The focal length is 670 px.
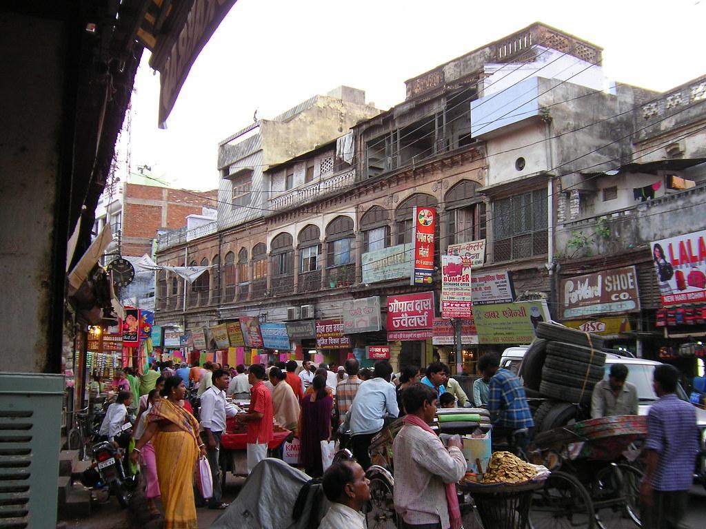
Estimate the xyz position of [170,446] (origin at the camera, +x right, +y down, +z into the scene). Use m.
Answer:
(-1.61, 1.61, 5.90)

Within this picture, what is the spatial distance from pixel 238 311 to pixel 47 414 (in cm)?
3669

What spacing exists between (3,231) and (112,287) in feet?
30.2

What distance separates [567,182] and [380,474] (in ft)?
56.2

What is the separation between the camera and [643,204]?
715 inches

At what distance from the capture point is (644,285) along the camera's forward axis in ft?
59.4

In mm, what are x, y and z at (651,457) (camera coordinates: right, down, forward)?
(2299, 1491, 5148)

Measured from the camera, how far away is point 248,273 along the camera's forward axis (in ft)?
125

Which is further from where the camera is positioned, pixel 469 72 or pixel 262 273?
pixel 262 273

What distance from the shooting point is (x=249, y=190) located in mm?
38906

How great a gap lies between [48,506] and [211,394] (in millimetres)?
6503

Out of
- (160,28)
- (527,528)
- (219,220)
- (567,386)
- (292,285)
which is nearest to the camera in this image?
(160,28)

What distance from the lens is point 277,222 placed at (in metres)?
36.0

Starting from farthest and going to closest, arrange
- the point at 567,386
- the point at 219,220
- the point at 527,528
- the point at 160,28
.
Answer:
1. the point at 219,220
2. the point at 567,386
3. the point at 527,528
4. the point at 160,28

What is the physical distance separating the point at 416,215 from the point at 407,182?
383 centimetres

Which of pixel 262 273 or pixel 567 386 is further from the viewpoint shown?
pixel 262 273

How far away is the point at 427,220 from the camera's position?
80.0ft

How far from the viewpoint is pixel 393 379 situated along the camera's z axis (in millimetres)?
15656

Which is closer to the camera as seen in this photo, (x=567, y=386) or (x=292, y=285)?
(x=567, y=386)

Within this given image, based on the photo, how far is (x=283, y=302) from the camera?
34438mm

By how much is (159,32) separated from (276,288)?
3176cm

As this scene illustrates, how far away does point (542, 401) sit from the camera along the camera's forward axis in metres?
8.59

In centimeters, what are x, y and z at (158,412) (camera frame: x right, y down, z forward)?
(-173, 132, 595)
